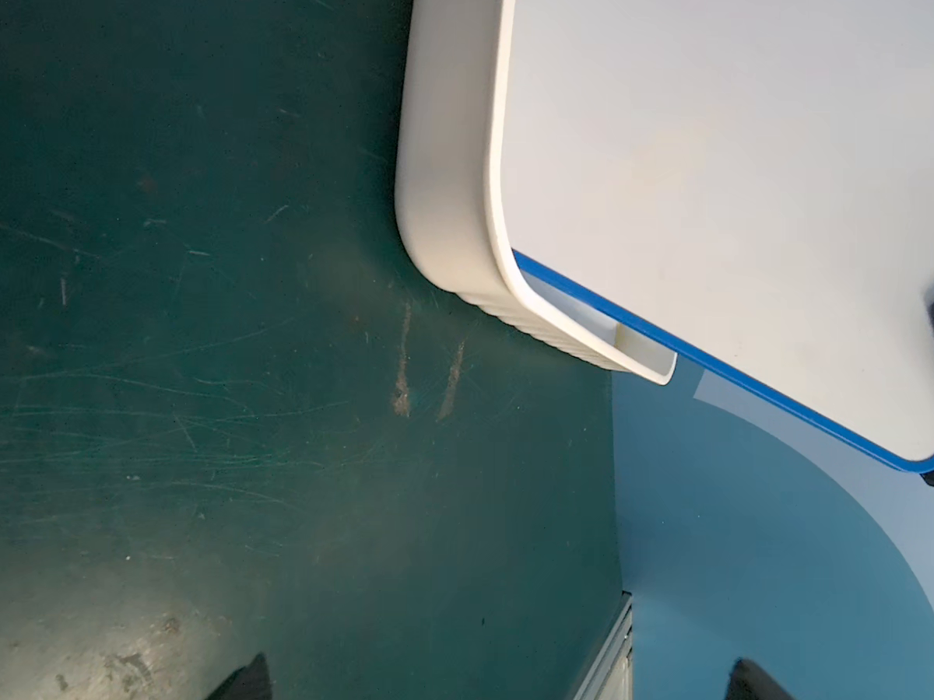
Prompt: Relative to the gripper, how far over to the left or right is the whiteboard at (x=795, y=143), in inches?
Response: 5.6 inches to the right

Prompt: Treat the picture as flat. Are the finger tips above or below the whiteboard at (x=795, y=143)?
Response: Below

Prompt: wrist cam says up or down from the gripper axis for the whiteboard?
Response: Up

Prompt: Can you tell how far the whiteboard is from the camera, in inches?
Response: 9.8 inches

